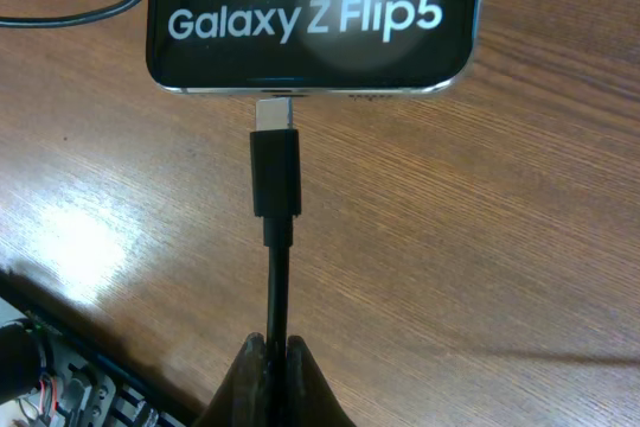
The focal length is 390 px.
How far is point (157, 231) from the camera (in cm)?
33.8
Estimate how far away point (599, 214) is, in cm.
23.5
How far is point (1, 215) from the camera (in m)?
0.399
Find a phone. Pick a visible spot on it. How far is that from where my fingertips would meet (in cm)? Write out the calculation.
Where the fingertips would meet: pixel (280, 354), depth ≈ 9.5 cm
Phone: pixel (230, 46), depth ≈ 8.3 cm
Forward = object depth - fingertip depth = 8.3 - 9.5 = -1.2 cm
Right of the fingertips ≈ -1.1 cm
Down from the fingertips ≈ -7.0 cm
Distance = √(forward² + right² + down²) = √((-1.2)² + (-1.1)² + (-7.0)²) = 7.2 cm
